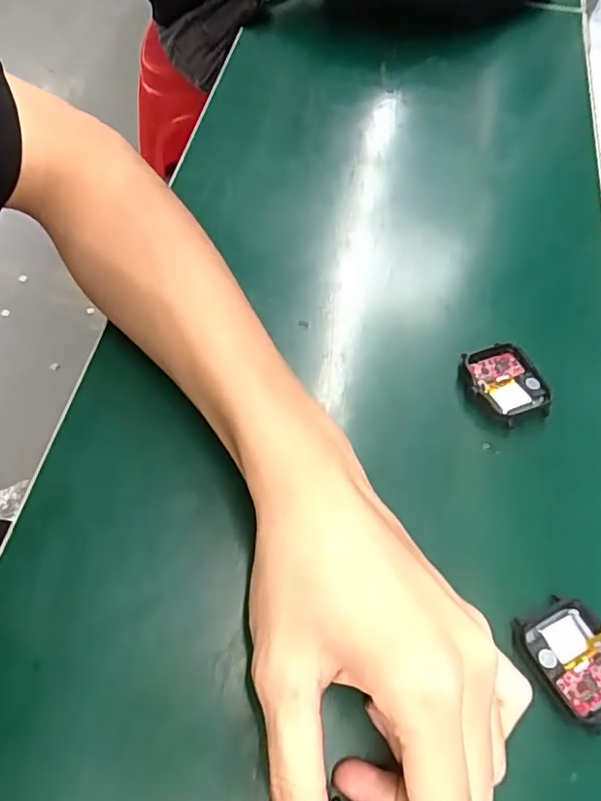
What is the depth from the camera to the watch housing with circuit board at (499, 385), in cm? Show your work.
Edge pixels: (492, 345), (546, 416)
True size parallel to the image plane: about 5.0 cm
Apparent size = sqrt((546 - 492)^2 + (416 - 345)^2) = 89 px
Focal length: about 560 px
Distance = focal length * true size / apparent size = 560 * 5.0 / 89 = 31.5 cm
